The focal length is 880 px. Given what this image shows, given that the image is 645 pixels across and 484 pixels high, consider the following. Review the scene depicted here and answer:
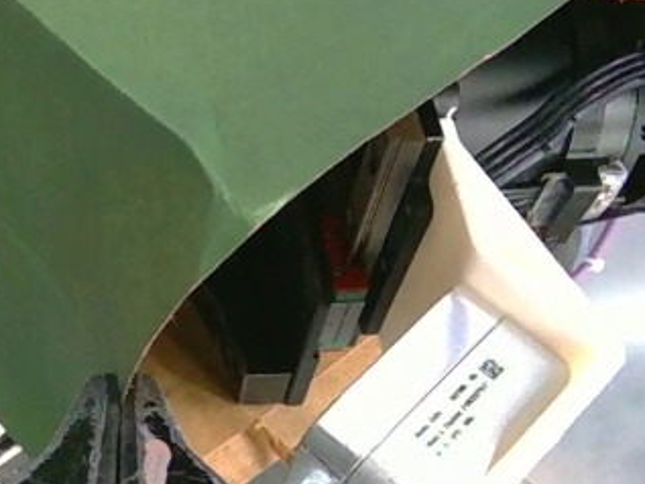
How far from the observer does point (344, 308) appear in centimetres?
19.6

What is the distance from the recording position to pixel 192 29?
122 millimetres

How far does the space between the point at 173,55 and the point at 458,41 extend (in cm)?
4.0

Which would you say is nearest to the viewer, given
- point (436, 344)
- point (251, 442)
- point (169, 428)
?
point (169, 428)

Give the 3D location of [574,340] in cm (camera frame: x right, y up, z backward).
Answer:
(4.0, -1.6, -15.4)

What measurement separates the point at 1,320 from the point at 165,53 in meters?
0.077

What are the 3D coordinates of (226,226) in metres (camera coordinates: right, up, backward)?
(-0.012, 0.002, -0.111)

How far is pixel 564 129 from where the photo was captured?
0.648 feet

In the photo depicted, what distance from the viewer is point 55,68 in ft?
0.393

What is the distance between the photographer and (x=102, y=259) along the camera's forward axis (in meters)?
0.133

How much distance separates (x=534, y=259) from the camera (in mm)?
157

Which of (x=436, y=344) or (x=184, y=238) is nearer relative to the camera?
(x=184, y=238)

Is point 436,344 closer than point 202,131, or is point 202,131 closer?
point 202,131

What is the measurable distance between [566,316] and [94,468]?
0.289 feet

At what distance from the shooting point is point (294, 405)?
22.4 centimetres

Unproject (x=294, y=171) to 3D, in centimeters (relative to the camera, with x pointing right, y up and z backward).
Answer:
(-0.4, 0.9, -11.3)

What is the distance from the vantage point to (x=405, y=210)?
0.175m

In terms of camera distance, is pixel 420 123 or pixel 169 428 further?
pixel 420 123

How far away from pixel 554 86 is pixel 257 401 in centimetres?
9.9

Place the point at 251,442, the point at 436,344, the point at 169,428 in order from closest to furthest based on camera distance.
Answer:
the point at 169,428, the point at 436,344, the point at 251,442

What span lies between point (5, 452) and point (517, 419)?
0.263m

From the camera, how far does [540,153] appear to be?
199mm

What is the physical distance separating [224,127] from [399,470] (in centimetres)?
6.2
